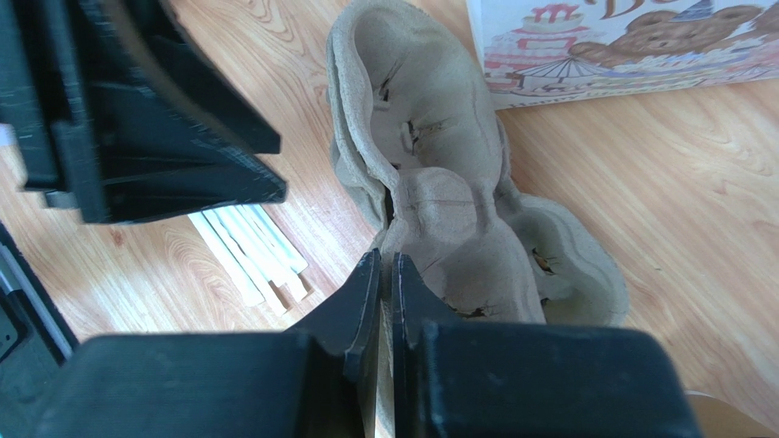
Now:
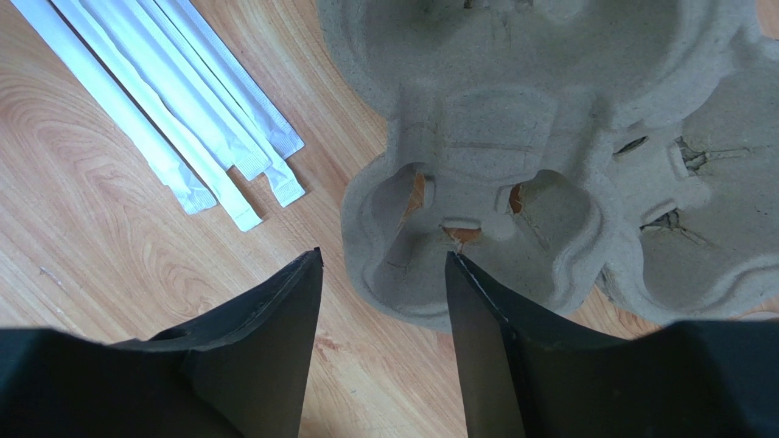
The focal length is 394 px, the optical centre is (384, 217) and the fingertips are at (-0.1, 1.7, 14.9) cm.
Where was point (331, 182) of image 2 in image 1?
[324, 286]
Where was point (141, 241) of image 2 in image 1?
[230, 321]
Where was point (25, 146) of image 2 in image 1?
[184, 271]
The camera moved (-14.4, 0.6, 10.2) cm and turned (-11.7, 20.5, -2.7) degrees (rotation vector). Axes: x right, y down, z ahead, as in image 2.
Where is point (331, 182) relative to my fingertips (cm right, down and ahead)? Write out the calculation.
Match in image 1: (324, 286)
Lens distortion: small
Corrected for the turn = (324, 286) rotated by (11.7, -20.5, 2.7) degrees = (164, 201)
Disparity in x = 164 − 331 = -167 px
Pixels from centre = 164 − 384 = -220 px
Depth = (focal length × move right − pixels from centre × move ahead) / disparity = (394 × (-14.4) − (-220) × 10.2) / (-167) = (-5673.6 − (-2244)) / (-167) = -3429.6 / (-167) = 20.5 cm
Right of the camera = (x − centre x) × depth / focal length = (331 − 384) × 20.5 / 394 = -2.8 cm
Down from the camera = (y − centre y) × depth / focal length = (182 − 217) × 20.5 / 394 = -1.8 cm
Offset = (right, down, depth) − fingertips = (-2.8, -1.8, 20.5) − (-0.1, 1.7, 14.9) = (-2.7, -3.5, 5.6) cm
Would the fingertips close on that exact spot? no
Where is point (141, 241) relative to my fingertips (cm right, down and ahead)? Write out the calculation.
Match in image 1: (230, 321)
Lens distortion: small
Corrected for the turn = (230, 321) rotated by (11.7, -20.5, 2.7) degrees = (37, 240)
Disparity in x = 37 − 141 = -104 px
Pixels from centre = 37 − 384 = -347 px
Depth = (focal length × move right − pixels from centre × move ahead) / disparity = (394 × (-14.4) − (-347) × 10.2) / (-104) = (-5673.6 − (-3539.4)) / (-104) = -2134.2 / (-104) = 20.5 cm
Right of the camera ≈ -12.8 cm
Down from the camera ≈ 1.2 cm
Offset = (right, down, depth) − fingertips = (-12.8, 1.2, 20.5) − (-0.1, 1.7, 14.9) = (-12.7, -0.5, 5.6) cm
Would the fingertips close on that exact spot? no
